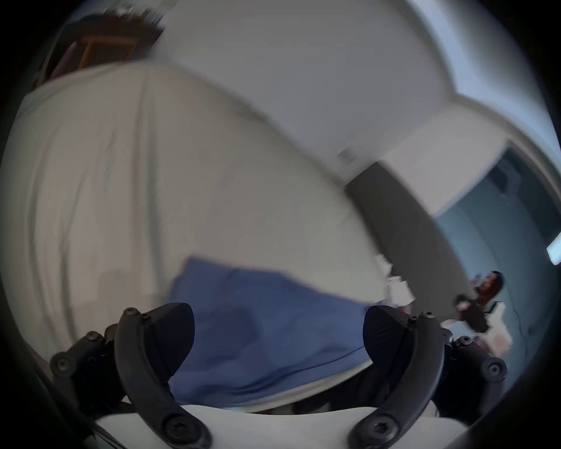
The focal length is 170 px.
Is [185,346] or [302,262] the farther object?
[302,262]

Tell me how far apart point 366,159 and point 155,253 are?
179.5cm

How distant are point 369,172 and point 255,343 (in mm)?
1710

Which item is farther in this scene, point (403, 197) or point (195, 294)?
point (403, 197)

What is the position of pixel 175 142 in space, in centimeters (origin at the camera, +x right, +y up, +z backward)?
(-22.1, 17.3, -27.6)

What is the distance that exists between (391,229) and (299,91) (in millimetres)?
1255

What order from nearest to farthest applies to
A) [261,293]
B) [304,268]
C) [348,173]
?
[261,293] < [304,268] < [348,173]

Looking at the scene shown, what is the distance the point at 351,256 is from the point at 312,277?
1.165ft

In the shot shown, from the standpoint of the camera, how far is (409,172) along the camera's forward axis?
115.9 centimetres

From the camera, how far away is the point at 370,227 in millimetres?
1238

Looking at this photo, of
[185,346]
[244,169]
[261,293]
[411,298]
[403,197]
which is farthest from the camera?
[403,197]

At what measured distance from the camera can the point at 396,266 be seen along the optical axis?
3.103 ft

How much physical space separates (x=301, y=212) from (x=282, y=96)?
3.498 feet

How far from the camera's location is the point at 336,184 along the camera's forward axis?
53.95 inches

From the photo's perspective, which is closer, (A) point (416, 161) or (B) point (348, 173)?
(A) point (416, 161)

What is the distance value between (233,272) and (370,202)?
1.424 metres

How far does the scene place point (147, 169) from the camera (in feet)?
0.649

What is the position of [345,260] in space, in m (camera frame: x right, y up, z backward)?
(0.228, -0.123, -0.554)

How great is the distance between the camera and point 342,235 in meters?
0.691

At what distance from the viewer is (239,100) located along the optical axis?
2.957ft

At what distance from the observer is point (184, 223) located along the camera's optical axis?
20.8 centimetres

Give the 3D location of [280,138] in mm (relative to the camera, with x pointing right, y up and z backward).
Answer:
(-2, 532, -938)

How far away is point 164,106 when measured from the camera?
1.006 feet
